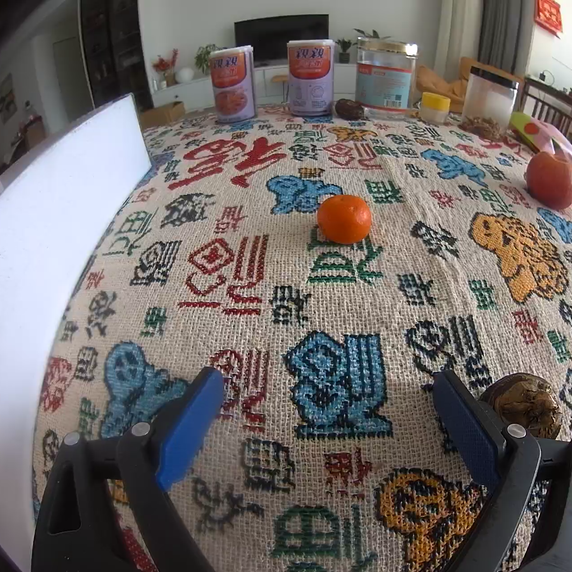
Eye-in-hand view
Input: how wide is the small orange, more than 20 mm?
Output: Yep
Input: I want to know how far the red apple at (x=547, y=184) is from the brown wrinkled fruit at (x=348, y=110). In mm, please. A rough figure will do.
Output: 272
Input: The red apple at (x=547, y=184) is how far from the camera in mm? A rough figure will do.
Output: 201
